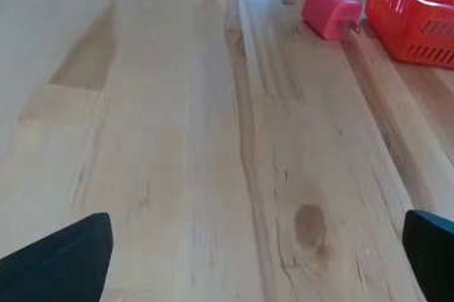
**Estimate the sideways and vertical offset of the pink charger block from the gripper's line of sight.
A: 7.4 centimeters right, then 5.3 centimeters down
B: 7.4 centimeters right, then 5.3 centimeters up
C: 7.4 centimeters left, then 5.3 centimeters up
D: 7.4 centimeters left, then 5.3 centimeters down**
B: 7.4 centimeters right, then 5.3 centimeters up

**Compute the distance along the gripper's forward axis from the finger tips to the pink charger block.
A: 16.2 centimeters
B: 6.3 centimeters
C: 25.9 centimeters
D: 10.1 centimeters**
C: 25.9 centimeters

